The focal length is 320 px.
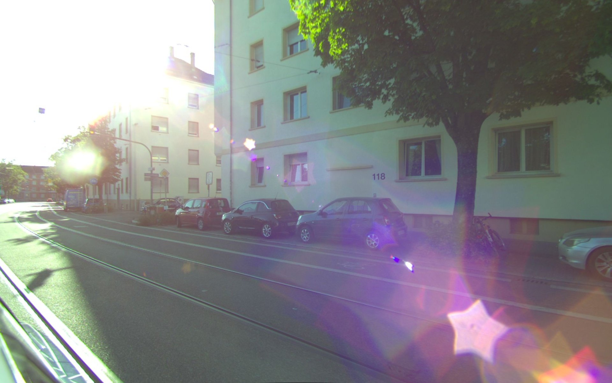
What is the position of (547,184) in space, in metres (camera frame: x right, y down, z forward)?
(7.12, -0.16, 9.20)

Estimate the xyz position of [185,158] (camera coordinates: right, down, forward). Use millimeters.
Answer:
(-13023, -3487, 35853)

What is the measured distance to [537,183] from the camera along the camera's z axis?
30.7 feet

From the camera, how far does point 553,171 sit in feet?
29.8

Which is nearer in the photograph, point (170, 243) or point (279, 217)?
point (170, 243)

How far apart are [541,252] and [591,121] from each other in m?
3.82

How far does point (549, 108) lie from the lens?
30.1 feet

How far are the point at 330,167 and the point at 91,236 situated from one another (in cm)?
1014

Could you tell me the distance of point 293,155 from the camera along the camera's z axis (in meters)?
16.2

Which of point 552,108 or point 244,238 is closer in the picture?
point 552,108

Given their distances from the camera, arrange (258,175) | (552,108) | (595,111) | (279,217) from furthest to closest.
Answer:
(258,175) → (279,217) → (552,108) → (595,111)

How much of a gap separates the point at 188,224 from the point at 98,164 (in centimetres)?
2012

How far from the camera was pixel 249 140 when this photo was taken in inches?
711

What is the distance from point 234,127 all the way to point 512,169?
14209 millimetres

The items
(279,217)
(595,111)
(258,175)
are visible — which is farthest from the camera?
(258,175)

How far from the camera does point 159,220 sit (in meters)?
17.8

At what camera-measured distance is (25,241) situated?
11172 mm

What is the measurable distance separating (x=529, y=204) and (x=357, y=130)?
6.53 metres

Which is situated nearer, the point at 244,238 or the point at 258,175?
the point at 244,238

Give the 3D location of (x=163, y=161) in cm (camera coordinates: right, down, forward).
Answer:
(-1508, -312, 3486)

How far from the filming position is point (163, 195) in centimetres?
3429

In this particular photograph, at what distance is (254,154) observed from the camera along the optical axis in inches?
698

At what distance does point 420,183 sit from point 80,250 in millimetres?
11162
